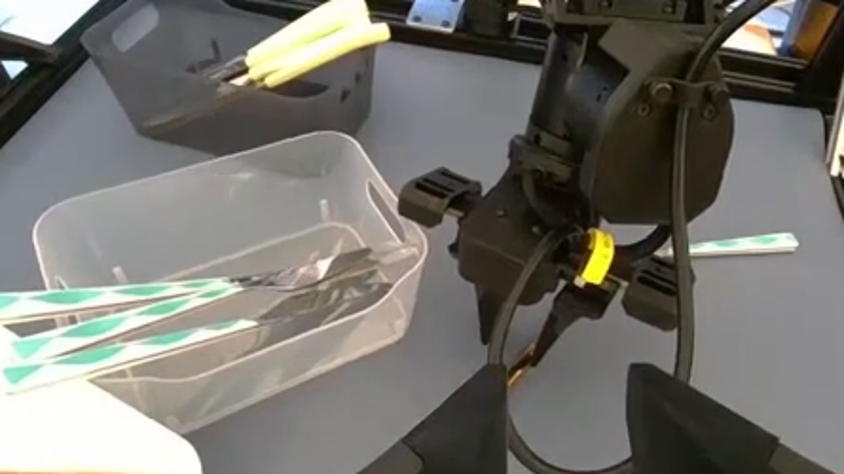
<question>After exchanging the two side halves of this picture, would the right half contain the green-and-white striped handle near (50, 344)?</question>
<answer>yes</answer>
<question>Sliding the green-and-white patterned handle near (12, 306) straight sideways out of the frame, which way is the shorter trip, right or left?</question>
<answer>left</answer>
